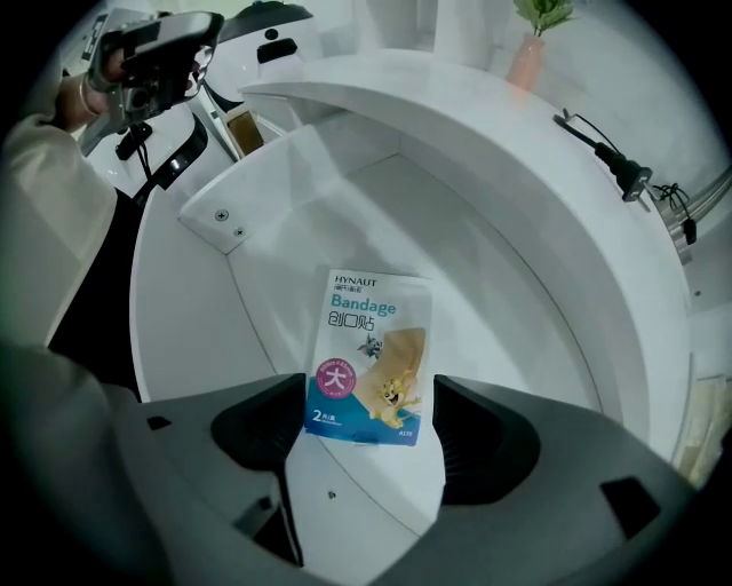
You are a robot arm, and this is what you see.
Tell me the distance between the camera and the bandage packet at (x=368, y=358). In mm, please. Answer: ~126 mm.
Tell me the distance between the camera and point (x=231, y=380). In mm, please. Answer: ~91 mm.
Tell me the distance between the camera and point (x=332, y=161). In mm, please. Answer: ~178 mm.
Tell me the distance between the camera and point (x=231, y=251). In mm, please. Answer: ~188 mm.
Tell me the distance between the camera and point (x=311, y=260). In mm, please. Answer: ~173 mm.
